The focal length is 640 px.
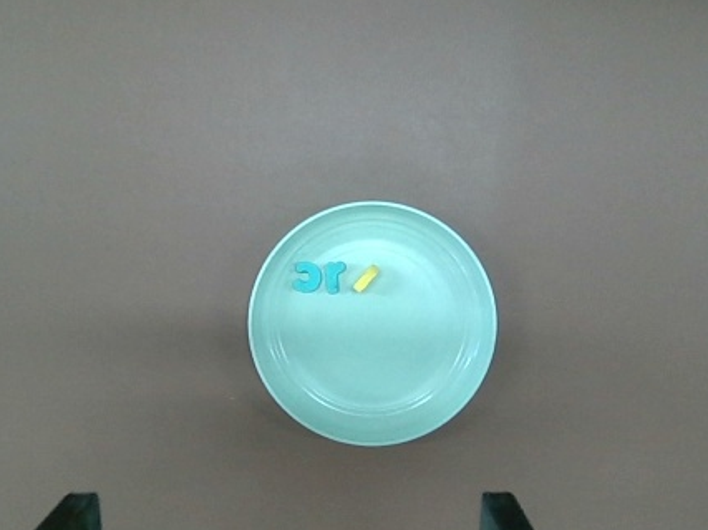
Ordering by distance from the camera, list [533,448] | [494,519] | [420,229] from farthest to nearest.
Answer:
[533,448] → [420,229] → [494,519]

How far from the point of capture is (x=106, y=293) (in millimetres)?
537

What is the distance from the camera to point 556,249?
53.4 centimetres

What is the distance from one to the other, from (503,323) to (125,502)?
36.0cm

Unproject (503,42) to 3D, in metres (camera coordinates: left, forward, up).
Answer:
(-0.120, 0.522, 0.180)

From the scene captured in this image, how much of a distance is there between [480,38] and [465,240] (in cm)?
16.4

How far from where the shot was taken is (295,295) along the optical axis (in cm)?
52.9

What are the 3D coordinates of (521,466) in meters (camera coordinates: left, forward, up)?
(-0.142, 0.548, -0.171)

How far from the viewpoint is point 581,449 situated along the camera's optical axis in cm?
54.7

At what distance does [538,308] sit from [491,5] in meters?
0.25

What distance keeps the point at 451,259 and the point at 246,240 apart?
0.17 m

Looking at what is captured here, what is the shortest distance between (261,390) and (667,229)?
1.188ft

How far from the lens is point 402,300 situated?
53.0 centimetres

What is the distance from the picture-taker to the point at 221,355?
21.31 inches

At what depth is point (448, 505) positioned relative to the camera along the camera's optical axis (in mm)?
551

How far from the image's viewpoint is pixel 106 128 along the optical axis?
0.53 m

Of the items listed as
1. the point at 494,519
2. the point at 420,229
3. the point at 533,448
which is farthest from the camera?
the point at 533,448

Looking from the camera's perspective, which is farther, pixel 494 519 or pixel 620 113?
pixel 620 113

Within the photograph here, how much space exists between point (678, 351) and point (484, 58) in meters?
0.29

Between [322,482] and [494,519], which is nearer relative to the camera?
[494,519]

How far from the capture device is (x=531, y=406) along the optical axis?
0.54 meters

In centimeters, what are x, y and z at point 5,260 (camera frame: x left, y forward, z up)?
(29.7, 53.5, 0.3)
